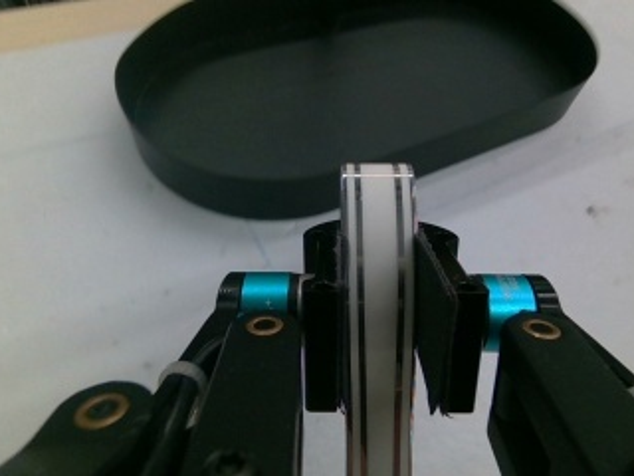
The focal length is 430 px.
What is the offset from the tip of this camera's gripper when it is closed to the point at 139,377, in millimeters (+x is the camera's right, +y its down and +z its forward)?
(-81, 45, 50)

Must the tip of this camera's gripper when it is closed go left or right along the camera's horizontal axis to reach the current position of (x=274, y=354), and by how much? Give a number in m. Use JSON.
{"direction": "left", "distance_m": 0.021}

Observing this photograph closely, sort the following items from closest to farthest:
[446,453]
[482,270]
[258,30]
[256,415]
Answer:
[256,415]
[446,453]
[482,270]
[258,30]

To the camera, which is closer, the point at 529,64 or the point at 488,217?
the point at 488,217

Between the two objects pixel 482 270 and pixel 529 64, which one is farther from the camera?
pixel 529 64

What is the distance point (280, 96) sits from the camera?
0.845 feet

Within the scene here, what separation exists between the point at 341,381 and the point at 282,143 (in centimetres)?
17.0

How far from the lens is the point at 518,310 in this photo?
7.7 centimetres

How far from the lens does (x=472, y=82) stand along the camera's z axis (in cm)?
28.1

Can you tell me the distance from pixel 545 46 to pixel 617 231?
0.16m

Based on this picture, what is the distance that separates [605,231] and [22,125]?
311 mm

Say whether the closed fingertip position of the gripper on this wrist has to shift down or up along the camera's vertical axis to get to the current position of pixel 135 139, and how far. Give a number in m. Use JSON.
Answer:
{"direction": "up", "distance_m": 0.054}

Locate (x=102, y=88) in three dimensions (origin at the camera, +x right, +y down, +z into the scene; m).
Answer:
(-0.123, -0.086, 0.251)

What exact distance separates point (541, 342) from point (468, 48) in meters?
0.29

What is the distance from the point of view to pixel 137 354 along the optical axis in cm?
16.8

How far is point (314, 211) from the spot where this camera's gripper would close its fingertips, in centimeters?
9.8

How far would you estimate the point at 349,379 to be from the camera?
0.09 meters

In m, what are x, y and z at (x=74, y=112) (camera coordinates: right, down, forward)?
(-0.132, -0.069, 0.239)

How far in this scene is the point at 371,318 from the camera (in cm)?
9.0

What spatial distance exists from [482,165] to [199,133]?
0.16 m

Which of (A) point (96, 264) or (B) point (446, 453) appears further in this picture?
(A) point (96, 264)

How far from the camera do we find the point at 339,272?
0.09 meters

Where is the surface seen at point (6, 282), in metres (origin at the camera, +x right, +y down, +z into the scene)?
(-0.127, 0.018, 0.181)

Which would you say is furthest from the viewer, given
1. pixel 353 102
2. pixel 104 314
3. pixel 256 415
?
pixel 353 102

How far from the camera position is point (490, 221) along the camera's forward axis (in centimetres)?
21.8

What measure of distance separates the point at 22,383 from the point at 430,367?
0.500 ft

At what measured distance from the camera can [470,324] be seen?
7.5 centimetres
